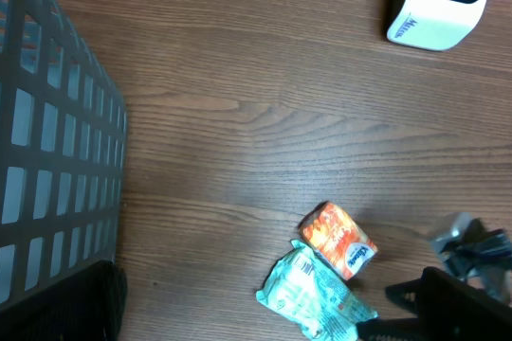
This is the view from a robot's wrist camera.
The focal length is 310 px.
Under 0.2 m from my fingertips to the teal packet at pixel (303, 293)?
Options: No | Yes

No

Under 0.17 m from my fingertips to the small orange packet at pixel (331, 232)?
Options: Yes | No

No

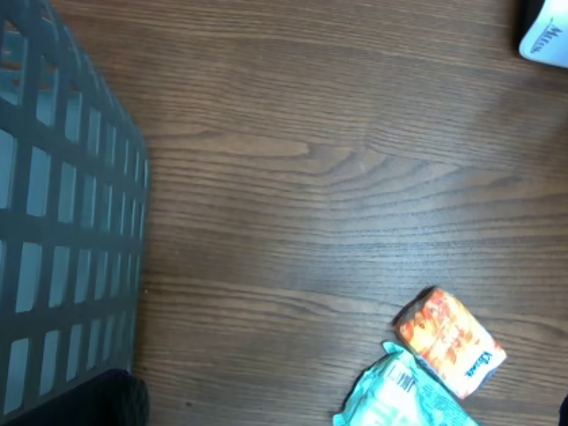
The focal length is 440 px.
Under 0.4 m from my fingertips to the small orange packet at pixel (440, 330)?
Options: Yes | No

Yes

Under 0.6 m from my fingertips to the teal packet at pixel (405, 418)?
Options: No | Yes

Yes

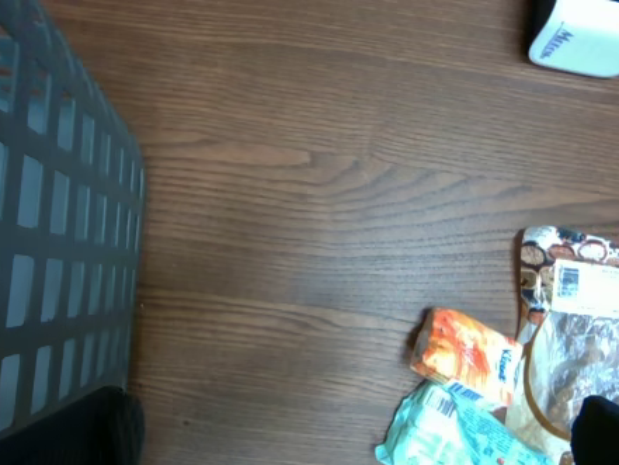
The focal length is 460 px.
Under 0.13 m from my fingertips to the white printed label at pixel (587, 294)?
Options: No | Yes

No

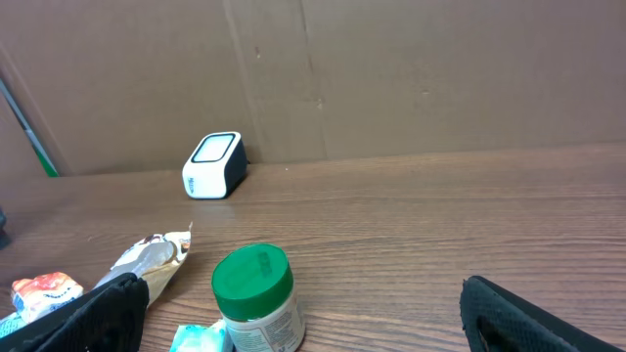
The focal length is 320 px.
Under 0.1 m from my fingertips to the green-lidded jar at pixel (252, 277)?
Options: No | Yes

No

